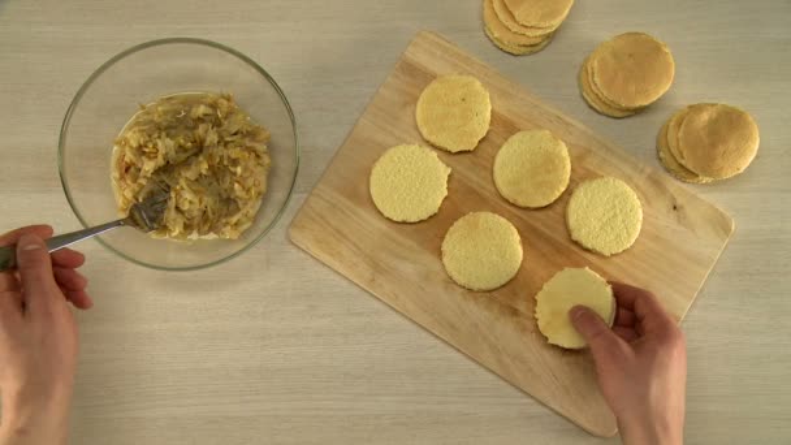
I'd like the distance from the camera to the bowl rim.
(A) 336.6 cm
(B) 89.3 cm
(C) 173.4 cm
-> B
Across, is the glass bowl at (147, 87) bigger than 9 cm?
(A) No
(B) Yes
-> B
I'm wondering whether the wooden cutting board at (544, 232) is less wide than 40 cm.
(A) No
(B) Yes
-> B
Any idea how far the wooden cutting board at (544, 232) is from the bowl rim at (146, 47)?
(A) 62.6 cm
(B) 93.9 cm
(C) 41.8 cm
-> C
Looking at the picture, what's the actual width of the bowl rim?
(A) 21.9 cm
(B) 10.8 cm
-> A
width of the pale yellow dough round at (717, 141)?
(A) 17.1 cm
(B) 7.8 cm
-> B
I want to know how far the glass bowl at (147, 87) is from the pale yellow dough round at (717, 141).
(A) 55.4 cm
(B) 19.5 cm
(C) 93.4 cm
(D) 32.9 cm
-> A
